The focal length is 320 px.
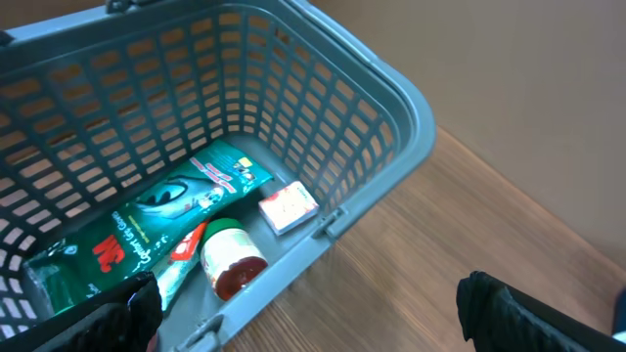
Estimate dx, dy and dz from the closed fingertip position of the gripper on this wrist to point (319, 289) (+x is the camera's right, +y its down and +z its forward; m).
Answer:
(0.008, 0.132, 0.369)

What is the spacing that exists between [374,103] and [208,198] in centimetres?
23.7

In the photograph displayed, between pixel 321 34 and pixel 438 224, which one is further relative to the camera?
pixel 438 224

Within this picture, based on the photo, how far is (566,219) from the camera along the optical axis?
613mm

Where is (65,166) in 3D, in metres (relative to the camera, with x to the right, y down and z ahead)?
(-0.277, -0.011, 0.349)

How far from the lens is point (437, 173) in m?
0.626

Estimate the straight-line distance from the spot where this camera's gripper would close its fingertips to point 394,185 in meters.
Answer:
0.157

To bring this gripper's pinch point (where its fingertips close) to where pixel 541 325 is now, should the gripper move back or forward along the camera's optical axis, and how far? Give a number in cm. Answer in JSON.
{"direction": "back", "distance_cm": 3.0}

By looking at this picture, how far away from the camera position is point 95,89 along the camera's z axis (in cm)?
31.9

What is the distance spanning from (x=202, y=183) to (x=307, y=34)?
0.243m

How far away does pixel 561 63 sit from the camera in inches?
18.89

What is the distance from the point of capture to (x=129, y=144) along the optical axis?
394 mm

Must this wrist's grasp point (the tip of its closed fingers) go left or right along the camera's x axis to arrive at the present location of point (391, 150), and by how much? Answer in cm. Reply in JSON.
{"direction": "right", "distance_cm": 7.6}

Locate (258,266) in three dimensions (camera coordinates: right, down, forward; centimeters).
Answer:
(-6.3, 10.1, 35.7)

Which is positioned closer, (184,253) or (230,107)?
(184,253)

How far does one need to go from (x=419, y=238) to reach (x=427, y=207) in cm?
6.7

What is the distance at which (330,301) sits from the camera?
0.459m

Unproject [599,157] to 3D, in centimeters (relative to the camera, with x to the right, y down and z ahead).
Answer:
(46.8, -3.1, 51.6)

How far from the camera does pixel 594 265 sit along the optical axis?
0.581 metres

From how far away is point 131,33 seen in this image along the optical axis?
31.0cm

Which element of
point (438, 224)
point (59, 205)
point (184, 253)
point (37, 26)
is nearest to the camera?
point (37, 26)

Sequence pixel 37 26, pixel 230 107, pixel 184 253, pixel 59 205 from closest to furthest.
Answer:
pixel 37 26 < pixel 184 253 < pixel 59 205 < pixel 230 107

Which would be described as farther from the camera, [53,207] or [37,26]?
[53,207]

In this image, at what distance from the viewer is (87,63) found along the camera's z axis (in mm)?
298

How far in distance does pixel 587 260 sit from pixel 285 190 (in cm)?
57.8

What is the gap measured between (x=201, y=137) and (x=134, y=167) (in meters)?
0.101

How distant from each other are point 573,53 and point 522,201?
0.288m
